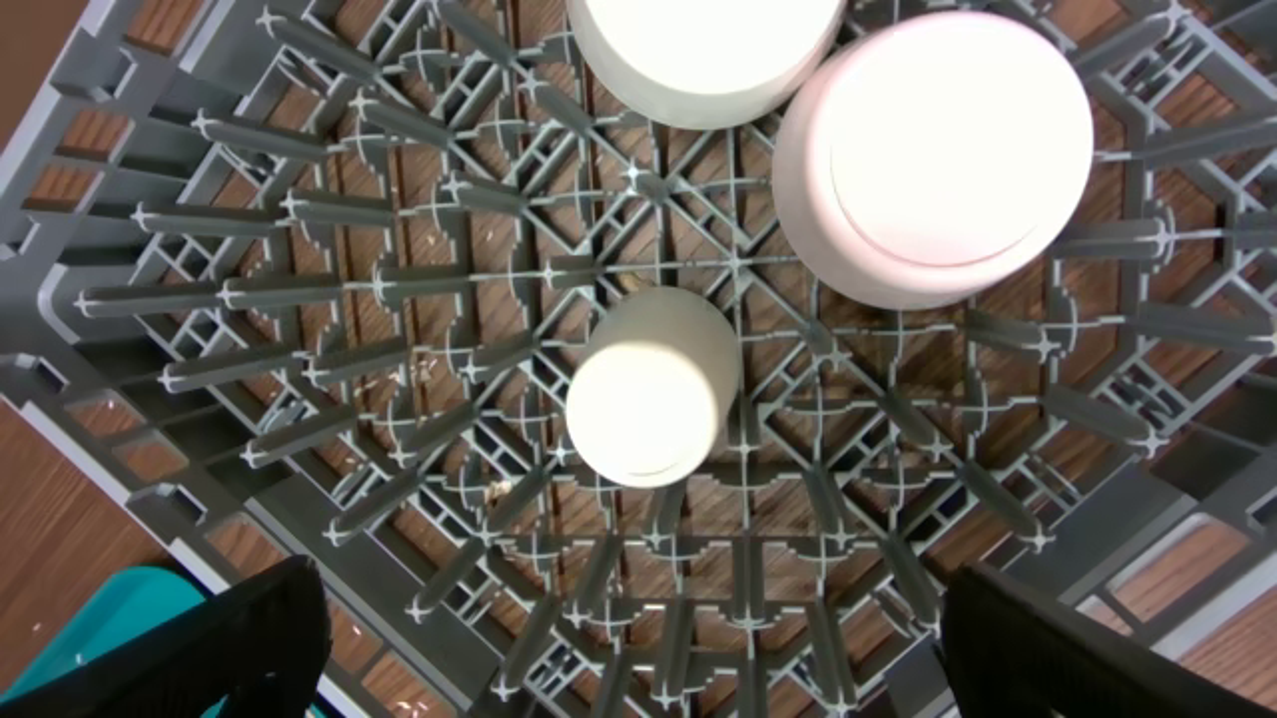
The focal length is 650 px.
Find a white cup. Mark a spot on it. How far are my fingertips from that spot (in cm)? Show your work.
Where the fingertips would meet: at (631, 594), depth ~ 9.5 cm
White cup: at (938, 142), depth ~ 22.4 cm
Forward = object depth - fingertip depth = 22.4 - 9.5 = 12.9 cm
Right of the fingertips ~ 10.7 cm
Down from the fingertips ~ -10.9 cm
Total distance = sqrt(forward**2 + right**2 + down**2) = sqrt(12.9**2 + 10.7**2 + (-10.9)**2) = 20.0 cm
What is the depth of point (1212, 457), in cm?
27.8
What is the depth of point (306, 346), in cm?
38.3
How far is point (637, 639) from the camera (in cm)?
37.1
